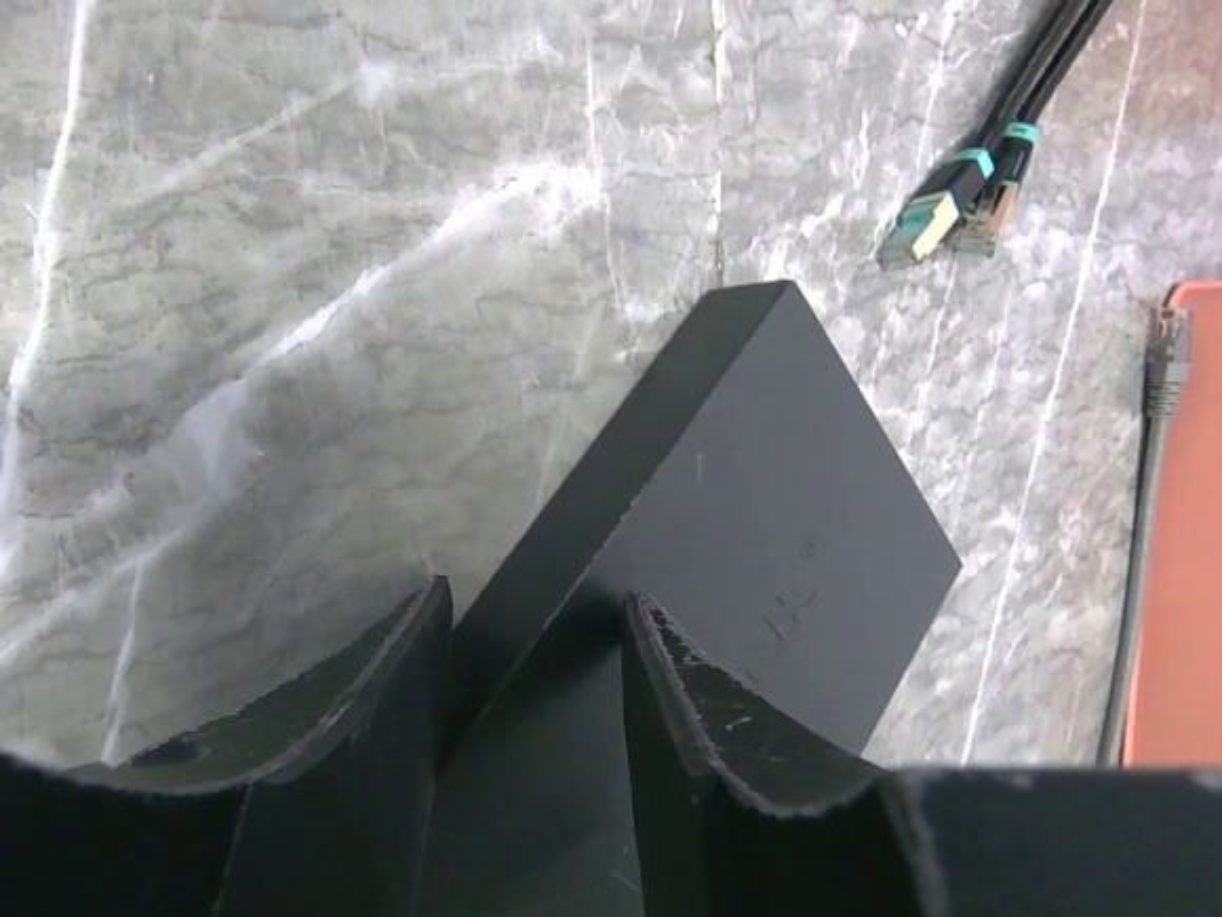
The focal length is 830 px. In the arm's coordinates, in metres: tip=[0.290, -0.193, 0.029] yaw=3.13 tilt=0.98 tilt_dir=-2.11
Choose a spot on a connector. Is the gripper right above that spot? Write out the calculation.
Connector: at (1170, 346)
Where the gripper would land: (537, 609)
Offset right in the image ≈ 0.293 m
Offset up in the image ≈ 0.069 m
Image right, in the arm's axes = (cos(yaw), sin(yaw)) = (cos(3.13), sin(3.13)) = (-1.000, 0.012)
Image up, in the arm's axes = (-sin(yaw), cos(yaw)) = (-0.012, -1.000)
Move = offset right · image right + offset up · image up = 0.293 · (-1.000, 0.012) + 0.069 · (-0.012, -1.000) = (-0.294, -0.065) m
New position = tip + move = (0.290, -0.193) + (-0.294, -0.065) = (-0.004, -0.258) m
Length of the move = √((-0.294)² + (-0.065)²) = 0.301 m
Lined up (within 0.02 m)? 0.301 ≥ 0.02, so no
